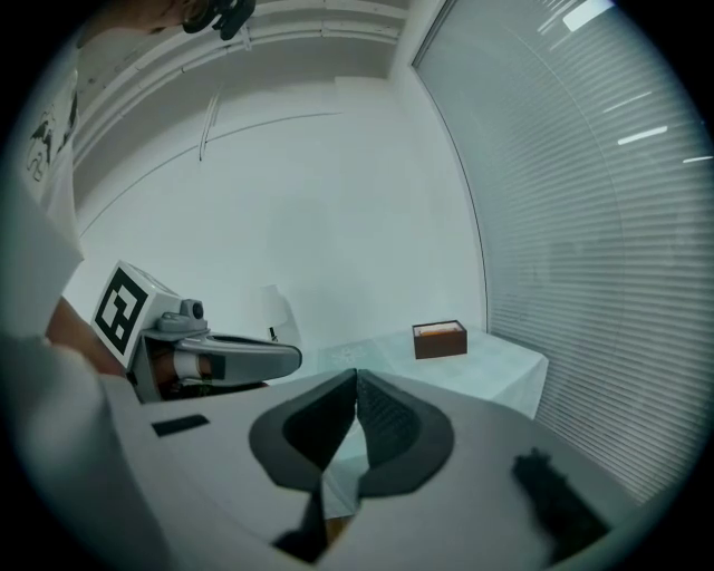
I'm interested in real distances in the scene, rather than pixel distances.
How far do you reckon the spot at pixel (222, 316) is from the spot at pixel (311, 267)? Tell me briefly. Close to 53.8cm.
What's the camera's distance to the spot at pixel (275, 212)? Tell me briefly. The spot at pixel (275, 212) sits about 76.0cm away.
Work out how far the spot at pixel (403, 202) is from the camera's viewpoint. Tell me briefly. Approximately 87.6cm.
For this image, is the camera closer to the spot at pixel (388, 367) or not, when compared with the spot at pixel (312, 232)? Yes.
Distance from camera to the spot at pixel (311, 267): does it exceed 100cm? No.
